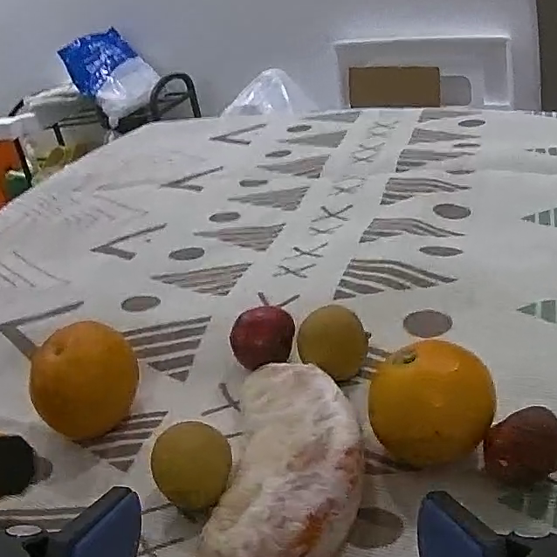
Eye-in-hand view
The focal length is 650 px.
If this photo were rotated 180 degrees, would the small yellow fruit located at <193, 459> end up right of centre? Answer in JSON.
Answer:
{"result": "yes"}
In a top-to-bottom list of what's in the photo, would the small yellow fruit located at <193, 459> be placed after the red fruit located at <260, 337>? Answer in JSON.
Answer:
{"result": "yes"}
